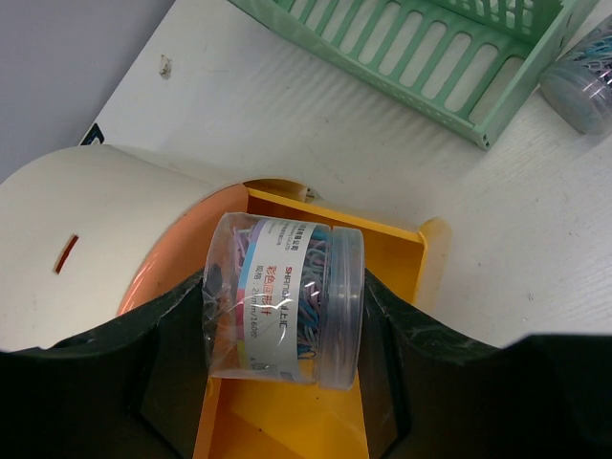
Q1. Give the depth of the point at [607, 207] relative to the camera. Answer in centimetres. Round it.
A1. Its depth is about 27 cm.

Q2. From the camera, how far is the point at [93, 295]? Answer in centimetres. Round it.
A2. 18 cm, roughly.

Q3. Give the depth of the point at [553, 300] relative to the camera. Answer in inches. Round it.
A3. Roughly 12 in from the viewpoint.

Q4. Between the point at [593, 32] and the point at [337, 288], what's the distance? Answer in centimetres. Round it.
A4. Roughly 26 cm in a straight line.

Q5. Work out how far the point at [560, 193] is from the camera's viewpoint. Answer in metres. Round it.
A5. The camera is 0.29 m from the point at [560, 193].

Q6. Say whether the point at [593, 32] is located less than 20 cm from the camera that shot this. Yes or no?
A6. no

